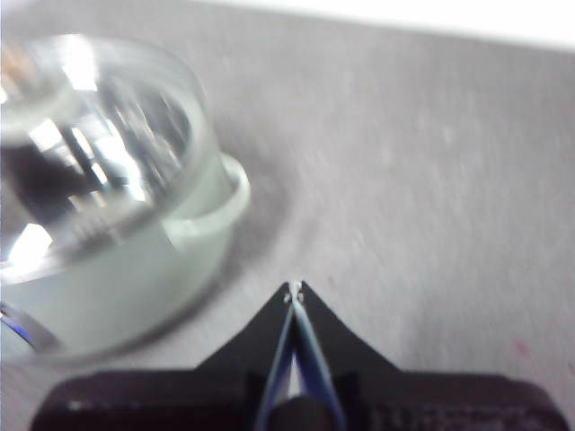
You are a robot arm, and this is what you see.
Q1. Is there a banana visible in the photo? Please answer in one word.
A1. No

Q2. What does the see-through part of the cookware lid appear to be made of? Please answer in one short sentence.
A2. It appears to be made of glass.

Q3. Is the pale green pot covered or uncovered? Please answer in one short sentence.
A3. The pot is covered with a lid.

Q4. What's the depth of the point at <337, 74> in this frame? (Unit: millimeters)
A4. The point at <337, 74> sits about 576 millimeters away.

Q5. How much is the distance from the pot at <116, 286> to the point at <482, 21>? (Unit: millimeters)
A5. Approximately 640 millimeters.

